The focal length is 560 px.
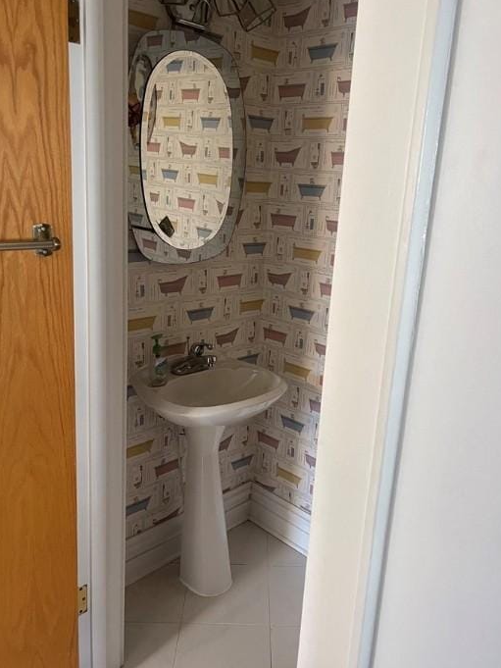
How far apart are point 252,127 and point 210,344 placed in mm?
846

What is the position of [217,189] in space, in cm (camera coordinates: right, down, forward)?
(-12, -53, 206)

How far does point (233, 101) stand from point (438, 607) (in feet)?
6.25

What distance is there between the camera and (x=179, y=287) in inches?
80.8

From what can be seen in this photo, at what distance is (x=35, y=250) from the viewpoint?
1273 millimetres

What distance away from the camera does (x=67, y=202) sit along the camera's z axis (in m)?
1.30

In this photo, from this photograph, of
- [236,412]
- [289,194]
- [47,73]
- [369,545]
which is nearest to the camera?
[369,545]

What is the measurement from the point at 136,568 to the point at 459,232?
210cm

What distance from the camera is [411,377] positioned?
448mm

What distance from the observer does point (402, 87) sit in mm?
414

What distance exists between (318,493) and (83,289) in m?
0.99

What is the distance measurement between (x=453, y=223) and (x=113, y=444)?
1311 mm

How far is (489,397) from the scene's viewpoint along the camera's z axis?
402 mm

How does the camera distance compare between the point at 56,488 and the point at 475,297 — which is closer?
the point at 475,297

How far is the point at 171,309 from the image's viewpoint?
2.04m

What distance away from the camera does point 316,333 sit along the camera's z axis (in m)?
2.19

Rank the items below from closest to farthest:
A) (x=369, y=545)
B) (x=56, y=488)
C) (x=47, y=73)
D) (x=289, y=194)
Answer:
(x=369, y=545) → (x=47, y=73) → (x=56, y=488) → (x=289, y=194)

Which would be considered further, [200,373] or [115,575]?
[200,373]

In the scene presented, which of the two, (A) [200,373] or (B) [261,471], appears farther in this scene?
(B) [261,471]

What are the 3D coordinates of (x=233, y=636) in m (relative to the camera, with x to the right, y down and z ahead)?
(-0.06, 1.02, 1.93)

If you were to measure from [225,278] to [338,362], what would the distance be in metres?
1.73

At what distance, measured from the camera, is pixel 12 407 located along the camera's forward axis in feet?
4.36

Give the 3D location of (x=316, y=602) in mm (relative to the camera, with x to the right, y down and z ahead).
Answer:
(66, 269, 567)
